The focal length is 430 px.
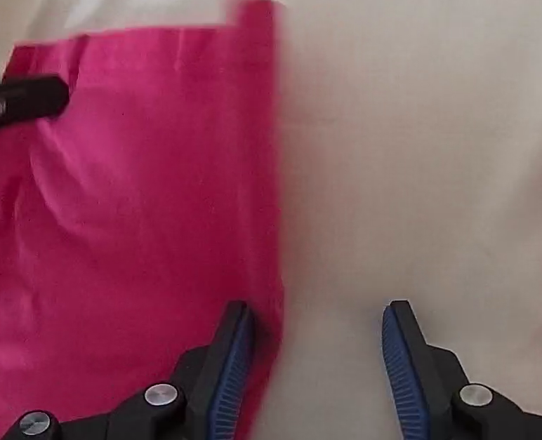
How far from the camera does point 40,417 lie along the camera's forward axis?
0.249 feet

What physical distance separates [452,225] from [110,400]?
4.56 inches

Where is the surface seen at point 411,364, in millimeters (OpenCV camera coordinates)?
(31, 33, 90)

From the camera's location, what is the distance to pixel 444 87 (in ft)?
0.413

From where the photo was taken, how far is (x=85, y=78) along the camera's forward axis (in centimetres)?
16.1

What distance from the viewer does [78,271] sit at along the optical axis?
13.8 centimetres

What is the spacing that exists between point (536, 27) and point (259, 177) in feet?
0.370

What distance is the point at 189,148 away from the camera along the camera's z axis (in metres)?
0.137

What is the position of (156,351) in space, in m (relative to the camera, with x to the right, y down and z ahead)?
(-0.035, 0.039, 0.123)

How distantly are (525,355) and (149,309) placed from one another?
0.359ft

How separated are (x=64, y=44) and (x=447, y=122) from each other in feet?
0.537

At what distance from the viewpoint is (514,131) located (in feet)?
0.377

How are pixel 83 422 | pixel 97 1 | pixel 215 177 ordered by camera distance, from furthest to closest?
pixel 97 1
pixel 215 177
pixel 83 422

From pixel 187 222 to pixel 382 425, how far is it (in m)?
0.081

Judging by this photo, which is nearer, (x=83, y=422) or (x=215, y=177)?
(x=83, y=422)

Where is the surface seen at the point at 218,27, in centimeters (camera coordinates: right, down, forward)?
(-2.1, -7.1, 14.9)

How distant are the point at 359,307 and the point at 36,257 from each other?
116mm

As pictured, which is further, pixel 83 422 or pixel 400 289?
pixel 400 289

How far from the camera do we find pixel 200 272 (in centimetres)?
12.8

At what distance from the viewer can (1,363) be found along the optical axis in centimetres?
13.4

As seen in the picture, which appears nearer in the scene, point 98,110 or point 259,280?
point 259,280

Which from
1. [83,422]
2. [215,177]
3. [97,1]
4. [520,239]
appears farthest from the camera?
[97,1]

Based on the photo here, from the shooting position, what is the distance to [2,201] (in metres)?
0.156
